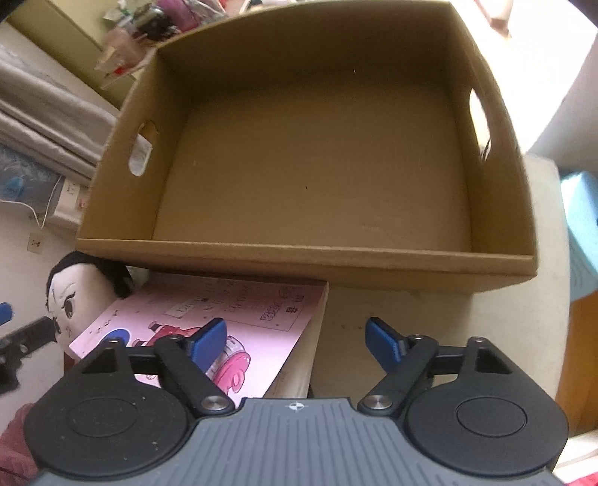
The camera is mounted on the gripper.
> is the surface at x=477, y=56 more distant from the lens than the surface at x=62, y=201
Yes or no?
no
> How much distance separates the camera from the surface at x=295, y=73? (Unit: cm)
about 29.8 centimetres
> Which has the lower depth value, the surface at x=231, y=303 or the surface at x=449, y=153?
the surface at x=231, y=303
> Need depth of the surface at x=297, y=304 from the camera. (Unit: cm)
about 18.4 centimetres
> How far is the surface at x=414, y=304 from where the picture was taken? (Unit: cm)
about 22.8 centimetres
